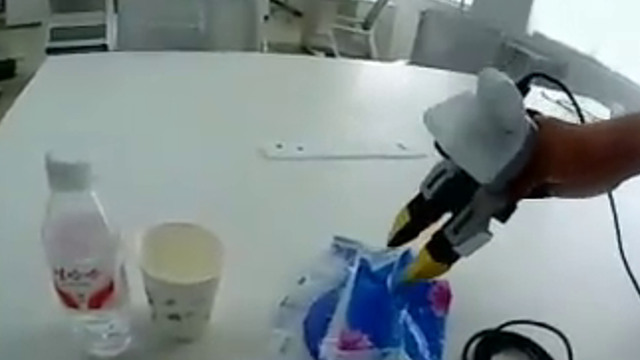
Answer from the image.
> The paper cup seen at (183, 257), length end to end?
9.6 cm
